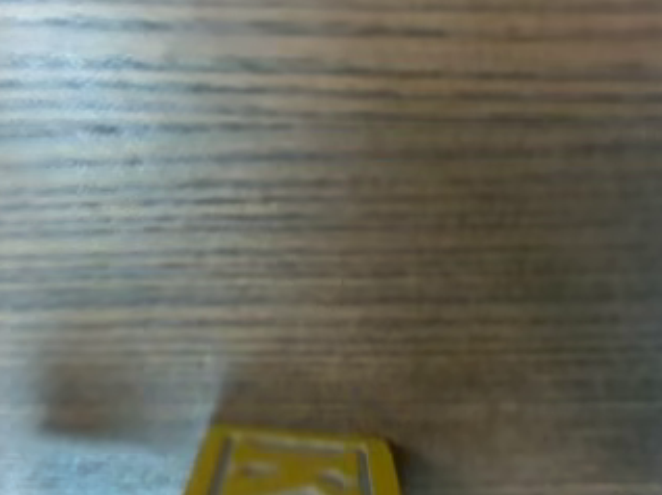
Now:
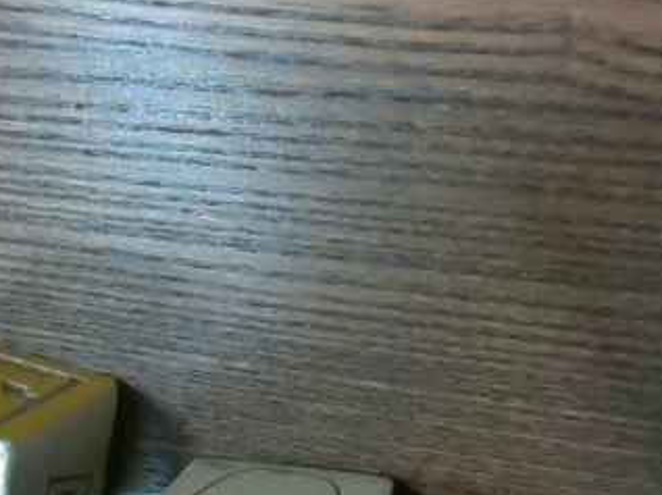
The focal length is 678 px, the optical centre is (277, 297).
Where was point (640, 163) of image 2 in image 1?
out of view
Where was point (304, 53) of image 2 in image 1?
[557, 112]
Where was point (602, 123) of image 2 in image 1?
out of view
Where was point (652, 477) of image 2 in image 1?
out of view
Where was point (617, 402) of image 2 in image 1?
out of view
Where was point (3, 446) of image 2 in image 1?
out of view
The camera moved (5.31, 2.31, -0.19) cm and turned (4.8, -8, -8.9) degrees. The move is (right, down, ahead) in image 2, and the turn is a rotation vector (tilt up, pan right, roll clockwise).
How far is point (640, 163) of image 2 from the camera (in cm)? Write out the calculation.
In image 1: out of view, so can't triangulate
Depth by eye ≈ 8.6 cm
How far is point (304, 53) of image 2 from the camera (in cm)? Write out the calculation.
In image 1: (557, 112)
Lens distortion: small
Without the rotation = (557, 112) rotated by (-4.8, 8, 8.9) degrees = (692, 216)
Disparity in x = 692 − 304 = 388 px
Pixels from centre = 692 − 277 = 415 px
Depth = (focal length × move right − pixels from centre × move ahead) / disparity = (678 × 5.31 − 415 × (-0.19)) / 388 = (3600.18 − (-78.85)) / 388 = 3679.03 / 388 = 9.5 cm
